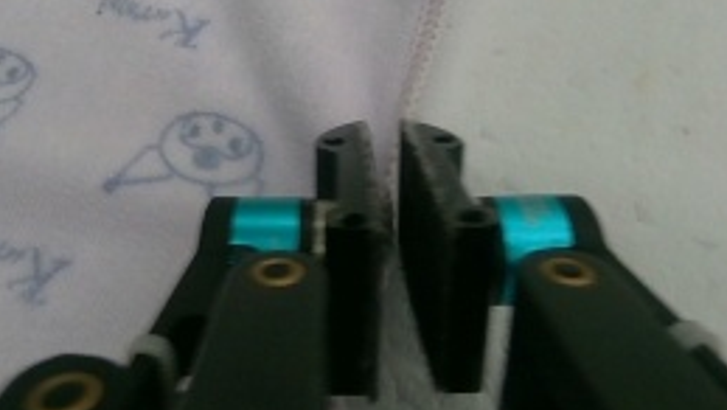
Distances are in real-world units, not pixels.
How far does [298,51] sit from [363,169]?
0.173 feet

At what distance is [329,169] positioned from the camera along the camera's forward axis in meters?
0.096

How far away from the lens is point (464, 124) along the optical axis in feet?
0.408

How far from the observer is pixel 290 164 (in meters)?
0.119

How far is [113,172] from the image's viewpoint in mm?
118

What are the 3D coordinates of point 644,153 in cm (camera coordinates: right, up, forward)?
(5.5, 1.0, 12.3)

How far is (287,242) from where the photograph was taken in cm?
8.0

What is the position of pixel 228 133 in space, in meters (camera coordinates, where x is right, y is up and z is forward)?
(-0.028, 0.015, 0.122)

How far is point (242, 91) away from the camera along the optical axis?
0.127m

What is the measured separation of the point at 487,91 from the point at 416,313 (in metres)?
0.057

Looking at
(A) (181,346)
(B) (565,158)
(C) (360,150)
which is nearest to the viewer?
(A) (181,346)

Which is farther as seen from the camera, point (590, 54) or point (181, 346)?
point (590, 54)

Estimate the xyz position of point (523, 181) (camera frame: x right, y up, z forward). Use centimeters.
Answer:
(3.0, 0.5, 11.9)

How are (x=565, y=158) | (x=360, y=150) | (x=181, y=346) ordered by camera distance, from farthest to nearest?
(x=565, y=158) > (x=360, y=150) > (x=181, y=346)

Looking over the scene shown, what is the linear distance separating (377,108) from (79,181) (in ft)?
0.199

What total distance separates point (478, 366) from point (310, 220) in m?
0.030

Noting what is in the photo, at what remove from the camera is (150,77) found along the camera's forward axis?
12.7 cm

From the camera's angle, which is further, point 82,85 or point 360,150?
point 82,85

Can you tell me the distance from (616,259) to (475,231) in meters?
0.019

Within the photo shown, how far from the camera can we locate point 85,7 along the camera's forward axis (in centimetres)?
13.5

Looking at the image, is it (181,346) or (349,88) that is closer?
(181,346)

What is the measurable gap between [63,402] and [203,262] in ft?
0.086

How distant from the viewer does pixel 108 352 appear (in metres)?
0.099
